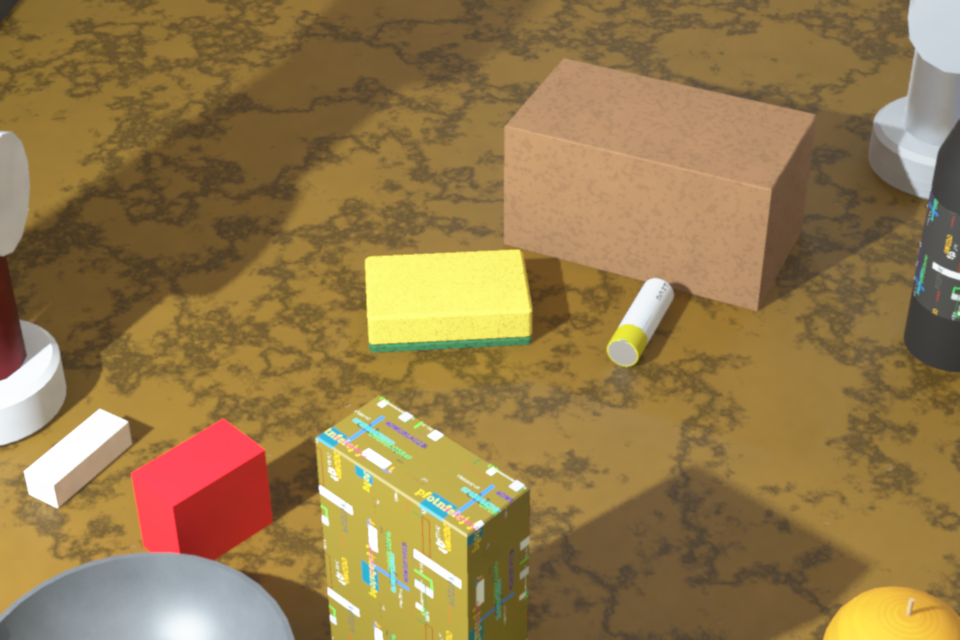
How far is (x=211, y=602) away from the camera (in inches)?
35.65

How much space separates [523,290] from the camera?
1.114m

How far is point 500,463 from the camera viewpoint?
40.46 inches

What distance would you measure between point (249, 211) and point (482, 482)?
1.678 feet

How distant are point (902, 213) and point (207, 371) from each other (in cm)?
50.1

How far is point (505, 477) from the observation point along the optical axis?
77.9 cm

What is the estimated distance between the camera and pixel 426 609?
0.804 meters

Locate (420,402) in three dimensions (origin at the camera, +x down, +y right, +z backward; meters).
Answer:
(0.051, -0.037, -1.072)

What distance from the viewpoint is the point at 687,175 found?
1105 mm

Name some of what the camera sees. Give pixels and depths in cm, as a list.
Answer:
- battery [640, 322]: 110.1 cm

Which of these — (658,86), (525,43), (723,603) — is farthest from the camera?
(525,43)

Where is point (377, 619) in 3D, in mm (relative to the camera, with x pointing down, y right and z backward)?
(145, -50, -841)

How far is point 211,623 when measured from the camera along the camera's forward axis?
2.967 ft

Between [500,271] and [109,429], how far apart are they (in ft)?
0.892

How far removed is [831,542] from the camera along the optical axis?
38.40 inches

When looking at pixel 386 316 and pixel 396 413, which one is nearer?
pixel 396 413

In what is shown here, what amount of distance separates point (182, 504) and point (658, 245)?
0.383 meters

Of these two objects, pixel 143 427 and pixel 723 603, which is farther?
pixel 143 427
